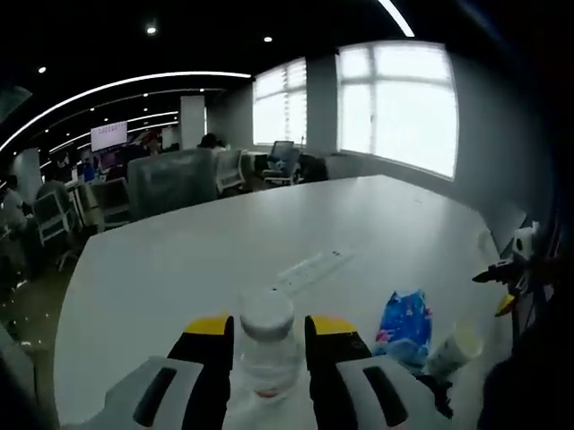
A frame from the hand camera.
- Could you estimate how far the pack at x=405, y=322 is from the camera? (Unit: cm)
= 22.6
- Between the spot at x=230, y=161 and the spot at x=392, y=313, what's closest to the camera?
= spot at x=392, y=313
- Report the depth value at the spot at x=413, y=296. (Unit: cm)
= 27.3
- How far would I have to move to get from the spot at x=243, y=297 to the spot at x=415, y=155 in a straight line? (Unit: cm)
= 221.2
- The spot at x=349, y=354 or the spot at x=352, y=235: which one is nearer the camera?
= spot at x=349, y=354
